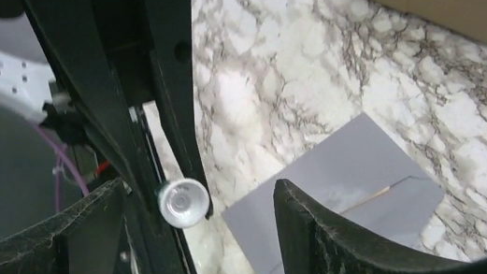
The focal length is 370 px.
<question>how much to nudge the hand left or right for the envelope at pixel [355, 173]
(Unit: inches) Leave out the unit. Use signs: + is right.</question>
<answer>6.9</answer>
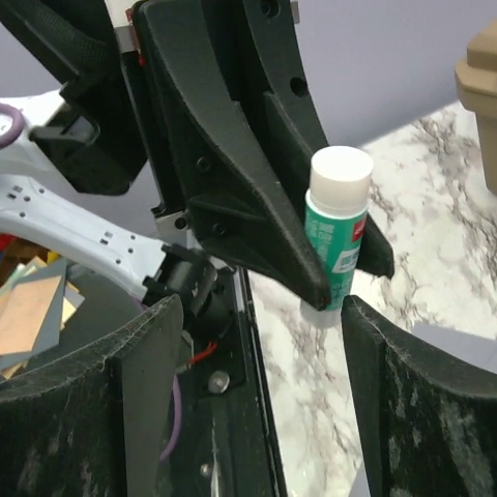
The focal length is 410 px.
<question>how much to nudge the hand left or right for the green glue stick at pixel [341, 170]
(Unit: inches) Leave out the unit. Positive means right.</question>
<answer>0.9</answer>
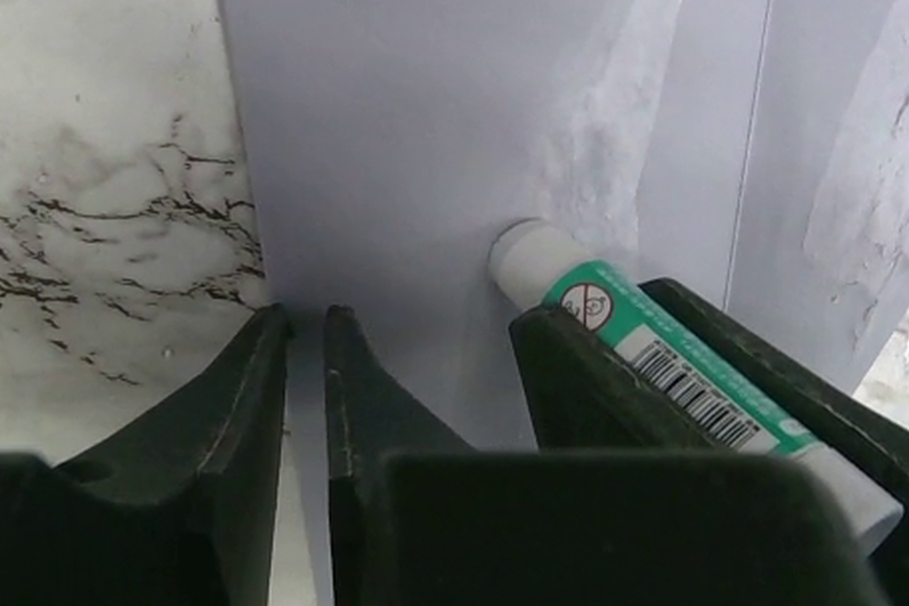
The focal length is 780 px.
<question>how much to nudge the hand left or right for the teal label at pixel [742, 419]
(Unit: inches) Leave out the unit. Count right as positive.</question>
<answer>2.7</answer>
